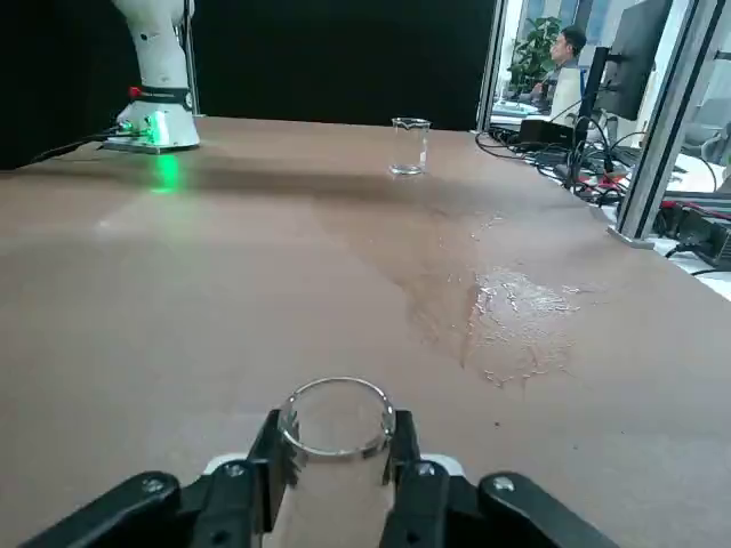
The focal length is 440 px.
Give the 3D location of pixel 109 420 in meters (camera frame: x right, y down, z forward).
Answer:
(-0.186, 0.105, 0.317)

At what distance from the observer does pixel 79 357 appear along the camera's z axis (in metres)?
0.377

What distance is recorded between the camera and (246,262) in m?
0.569

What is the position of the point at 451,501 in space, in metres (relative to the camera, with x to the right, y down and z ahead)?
(0.019, 0.052, 0.100)

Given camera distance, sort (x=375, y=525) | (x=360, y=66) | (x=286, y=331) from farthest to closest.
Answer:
(x=360, y=66) > (x=286, y=331) > (x=375, y=525)

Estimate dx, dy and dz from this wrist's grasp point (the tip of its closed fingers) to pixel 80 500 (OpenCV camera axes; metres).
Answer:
(-0.162, 0.079, 0.105)

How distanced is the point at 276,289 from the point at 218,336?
0.105m

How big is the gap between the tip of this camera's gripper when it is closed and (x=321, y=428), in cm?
0.8

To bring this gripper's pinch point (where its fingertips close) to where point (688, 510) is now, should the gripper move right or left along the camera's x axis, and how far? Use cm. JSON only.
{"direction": "right", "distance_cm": 21.2}

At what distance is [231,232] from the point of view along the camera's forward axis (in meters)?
0.660

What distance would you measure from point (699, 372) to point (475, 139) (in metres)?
1.333

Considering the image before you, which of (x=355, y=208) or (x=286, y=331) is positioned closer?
(x=286, y=331)

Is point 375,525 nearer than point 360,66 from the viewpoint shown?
Yes

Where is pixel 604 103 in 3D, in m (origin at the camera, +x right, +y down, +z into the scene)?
(0.808, -0.587, 1.492)

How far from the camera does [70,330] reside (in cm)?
41.2

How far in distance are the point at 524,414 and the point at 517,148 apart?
4.111ft

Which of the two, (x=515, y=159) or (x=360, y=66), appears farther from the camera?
(x=360, y=66)

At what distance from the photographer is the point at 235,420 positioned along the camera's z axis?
1.064 feet

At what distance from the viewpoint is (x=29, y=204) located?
0.711 m

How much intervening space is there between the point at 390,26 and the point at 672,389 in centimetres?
160.5

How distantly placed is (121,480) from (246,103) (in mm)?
1696

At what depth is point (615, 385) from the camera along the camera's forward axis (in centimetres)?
38.7

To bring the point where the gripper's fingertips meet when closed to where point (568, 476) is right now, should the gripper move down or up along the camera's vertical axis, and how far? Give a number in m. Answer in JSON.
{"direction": "down", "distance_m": 0.081}

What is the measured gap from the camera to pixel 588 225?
0.790 m

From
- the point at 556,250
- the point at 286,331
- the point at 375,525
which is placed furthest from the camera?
the point at 556,250

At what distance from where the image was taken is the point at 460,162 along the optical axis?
1.220 m

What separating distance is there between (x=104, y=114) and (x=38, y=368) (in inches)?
41.12
